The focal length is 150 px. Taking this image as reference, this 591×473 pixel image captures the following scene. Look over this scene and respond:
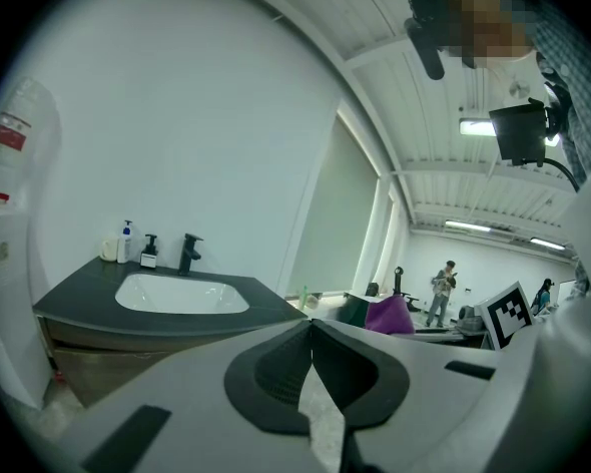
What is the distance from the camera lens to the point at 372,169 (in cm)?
226.5

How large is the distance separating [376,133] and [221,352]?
274.3 cm

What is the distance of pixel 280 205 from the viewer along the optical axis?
100.7 cm

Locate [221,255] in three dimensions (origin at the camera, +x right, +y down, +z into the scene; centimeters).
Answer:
(-41.1, 10.0, 80.0)

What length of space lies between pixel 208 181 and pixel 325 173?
3.692 feet

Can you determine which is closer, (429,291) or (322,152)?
(322,152)

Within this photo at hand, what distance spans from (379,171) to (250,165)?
2.470m

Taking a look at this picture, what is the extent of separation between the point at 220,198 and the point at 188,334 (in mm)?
648

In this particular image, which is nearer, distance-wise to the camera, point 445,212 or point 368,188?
point 368,188

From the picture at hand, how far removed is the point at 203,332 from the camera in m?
0.330

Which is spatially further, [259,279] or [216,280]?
[259,279]

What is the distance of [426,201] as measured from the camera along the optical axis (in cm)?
331.7

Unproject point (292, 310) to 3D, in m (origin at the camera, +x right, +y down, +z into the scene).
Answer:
(-0.013, 0.313, 0.600)

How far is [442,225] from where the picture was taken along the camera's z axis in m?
3.608

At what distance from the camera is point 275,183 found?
0.958 metres

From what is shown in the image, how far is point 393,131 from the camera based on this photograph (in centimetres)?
185.2

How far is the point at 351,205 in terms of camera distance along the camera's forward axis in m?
1.903
